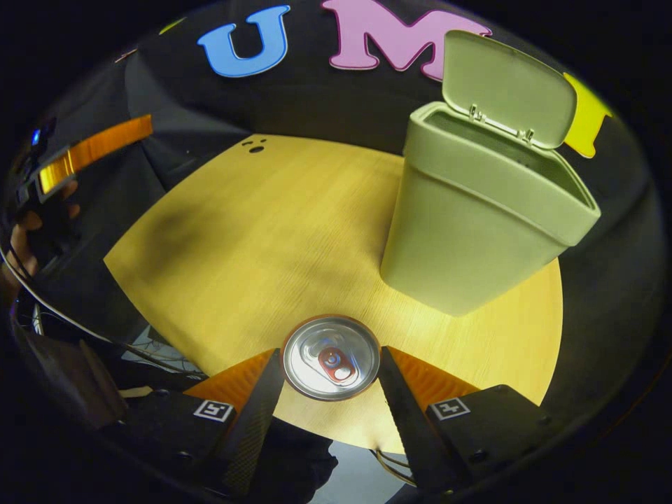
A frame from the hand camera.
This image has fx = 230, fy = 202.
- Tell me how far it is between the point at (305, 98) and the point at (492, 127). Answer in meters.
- ~0.511 meters
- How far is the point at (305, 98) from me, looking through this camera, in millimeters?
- ~498 millimeters
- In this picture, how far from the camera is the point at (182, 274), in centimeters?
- ~36.5 centimeters
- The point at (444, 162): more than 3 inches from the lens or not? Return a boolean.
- true
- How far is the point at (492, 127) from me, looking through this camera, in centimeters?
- ~21.0 centimeters
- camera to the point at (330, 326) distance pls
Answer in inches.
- ~5.4 inches
